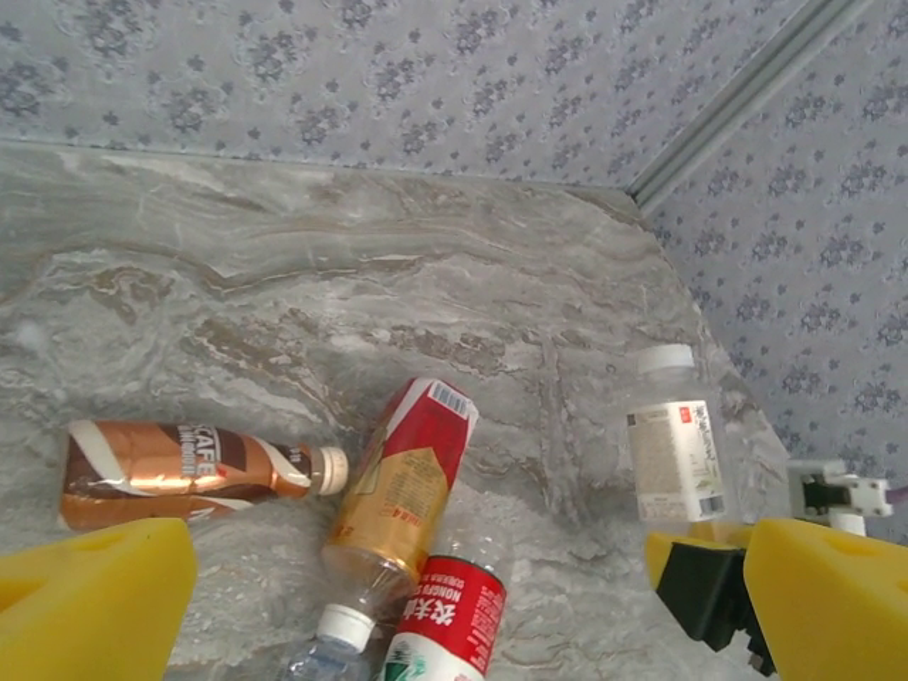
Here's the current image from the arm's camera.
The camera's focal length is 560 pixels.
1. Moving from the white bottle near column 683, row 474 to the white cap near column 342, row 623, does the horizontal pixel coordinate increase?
no
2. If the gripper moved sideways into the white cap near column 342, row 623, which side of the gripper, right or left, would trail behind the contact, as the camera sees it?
right
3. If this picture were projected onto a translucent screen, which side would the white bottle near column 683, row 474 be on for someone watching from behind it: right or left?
left
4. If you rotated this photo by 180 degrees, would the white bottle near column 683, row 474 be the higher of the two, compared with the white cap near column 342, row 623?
no
